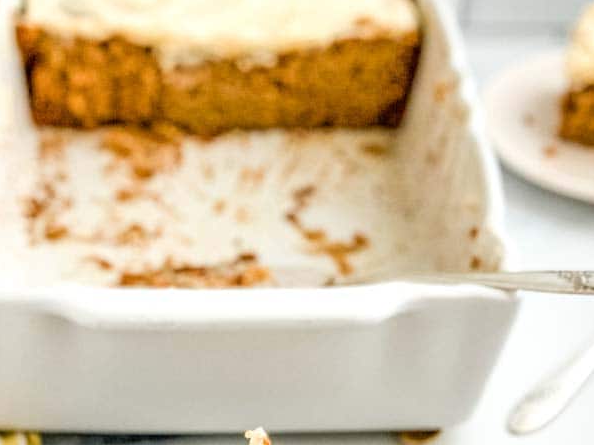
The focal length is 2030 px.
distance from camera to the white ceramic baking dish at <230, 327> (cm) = 77.7
